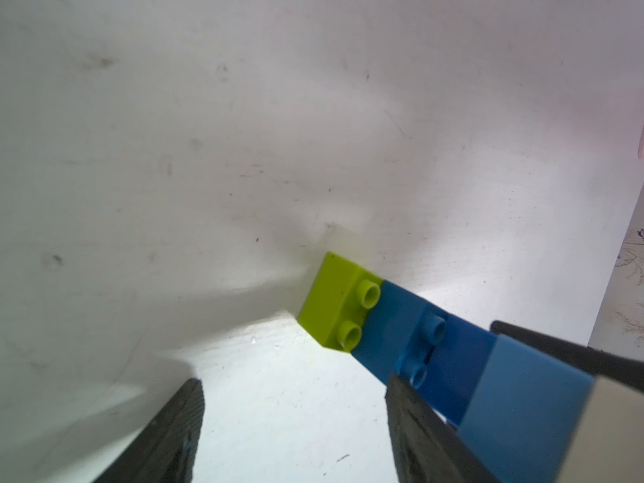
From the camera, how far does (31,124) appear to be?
0.173 feet

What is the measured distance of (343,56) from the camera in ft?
0.307

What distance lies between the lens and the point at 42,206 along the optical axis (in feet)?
0.188

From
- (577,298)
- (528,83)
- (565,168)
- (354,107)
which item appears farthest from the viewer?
(577,298)

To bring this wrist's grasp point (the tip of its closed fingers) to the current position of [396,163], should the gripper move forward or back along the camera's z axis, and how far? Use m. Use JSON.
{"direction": "forward", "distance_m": 0.028}

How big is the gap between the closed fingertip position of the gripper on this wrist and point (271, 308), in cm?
2.9

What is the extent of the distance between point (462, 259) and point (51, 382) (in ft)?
0.660

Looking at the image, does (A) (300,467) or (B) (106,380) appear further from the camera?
(A) (300,467)

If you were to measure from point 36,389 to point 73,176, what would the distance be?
5.5 cm

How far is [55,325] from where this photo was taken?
0.213ft

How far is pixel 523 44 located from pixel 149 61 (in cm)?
19.5

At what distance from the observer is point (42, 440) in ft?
0.229

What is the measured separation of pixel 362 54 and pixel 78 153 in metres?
0.093

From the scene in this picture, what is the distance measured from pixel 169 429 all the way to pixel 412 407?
0.067 metres

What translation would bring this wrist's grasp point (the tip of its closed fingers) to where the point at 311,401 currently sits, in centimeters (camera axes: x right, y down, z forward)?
(0.3, 2.3, 3.8)

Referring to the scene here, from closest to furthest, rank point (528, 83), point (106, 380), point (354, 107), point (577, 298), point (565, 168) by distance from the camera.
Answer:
1. point (106, 380)
2. point (354, 107)
3. point (528, 83)
4. point (565, 168)
5. point (577, 298)

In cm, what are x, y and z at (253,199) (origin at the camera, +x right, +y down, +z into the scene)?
(-2.3, -1.3, 8.8)

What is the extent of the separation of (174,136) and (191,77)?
0.050ft

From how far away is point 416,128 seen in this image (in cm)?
12.6

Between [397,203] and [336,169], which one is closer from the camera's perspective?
[336,169]

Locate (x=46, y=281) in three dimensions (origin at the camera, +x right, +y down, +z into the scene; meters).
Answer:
(-0.069, 0.009, 0.061)

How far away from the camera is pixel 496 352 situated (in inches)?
3.42

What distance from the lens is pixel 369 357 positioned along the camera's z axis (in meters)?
0.108

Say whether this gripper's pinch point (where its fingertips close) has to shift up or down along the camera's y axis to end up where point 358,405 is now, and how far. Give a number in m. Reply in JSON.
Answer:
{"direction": "down", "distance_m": 0.038}

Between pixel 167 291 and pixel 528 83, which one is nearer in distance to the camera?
pixel 167 291

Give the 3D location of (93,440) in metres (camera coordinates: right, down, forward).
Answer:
(-0.071, 0.058, 0.078)

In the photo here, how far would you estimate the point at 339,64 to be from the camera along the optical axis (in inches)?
3.67
